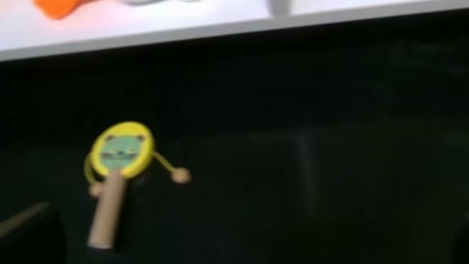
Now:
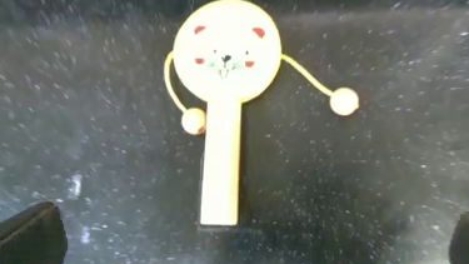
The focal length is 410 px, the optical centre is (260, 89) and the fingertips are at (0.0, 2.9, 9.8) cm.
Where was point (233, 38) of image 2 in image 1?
[126, 142]
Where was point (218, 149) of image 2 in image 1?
[106, 202]
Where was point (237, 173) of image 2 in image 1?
[117, 217]
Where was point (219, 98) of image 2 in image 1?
[113, 174]
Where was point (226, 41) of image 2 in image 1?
[123, 144]
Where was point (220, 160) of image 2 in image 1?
[107, 208]
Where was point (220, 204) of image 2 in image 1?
[101, 233]
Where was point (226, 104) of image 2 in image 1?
[116, 177]
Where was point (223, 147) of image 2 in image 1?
[108, 200]
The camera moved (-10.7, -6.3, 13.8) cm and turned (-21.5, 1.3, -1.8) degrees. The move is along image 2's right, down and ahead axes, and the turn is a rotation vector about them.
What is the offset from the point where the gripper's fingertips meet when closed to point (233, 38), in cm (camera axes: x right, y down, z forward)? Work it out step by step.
In image 1: (126, 142)
Lens distortion: small
Without the rotation = (126, 142) rotated by (21.5, -1.3, 1.8) degrees = (113, -19)
Shift in x = 113 − 233 = -120 px
Pixels from centre = 113 − 260 = -147 px
Depth = (focal length × move right − pixels from centre × move ahead) / shift = (410 × (-10.7) − (-147) × 13.8) / (-120) = (-4387 − (-2028.6)) / (-120) = -2358.4 / (-120) = 19.7 cm
Right of the camera = (x − centre x) × depth / focal length = (233 − 260) × 19.7 / 410 = -1.3 cm
Down from the camera = (y − centre y) × depth / focal length = (38 − 89) × 19.7 / 410 = -2.5 cm
From the fingertips = (right, down, depth) − fingertips = (-1.3, -2.5, 19.7) − (0.0, 2.9, 9.8) = (-1.3, -5.4, 9.9) cm
Between the fingers? no
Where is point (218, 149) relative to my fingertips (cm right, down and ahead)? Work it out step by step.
In image 1: (106, 202)
Lens distortion: small
Without the rotation = (106, 202) rotated by (21.5, -1.3, 1.8) degrees = (99, 41)
Shift in x = 99 − 218 = -119 px
Pixels from centre = 99 − 260 = -161 px
Depth = (focal length × move right − pixels from centre × move ahead) / shift = (410 × (-10.7) − (-161) × 13.8) / (-119) = (-4387 − (-2221.8)) / (-119) = -2165.2 / (-119) = 18.2 cm
Right of the camera = (x − centre x) × depth / focal length = (218 − 260) × 18.2 / 410 = -1.9 cm
Down from the camera = (y − centre y) × depth / focal length = (149 − 89) × 18.2 / 410 = 2.7 cm
From the fingertips = (right, down, depth) − fingertips = (-1.9, 2.7, 18.2) − (0.0, 2.9, 9.8) = (-1.9, -0.2, 8.4) cm
Between the fingers? no
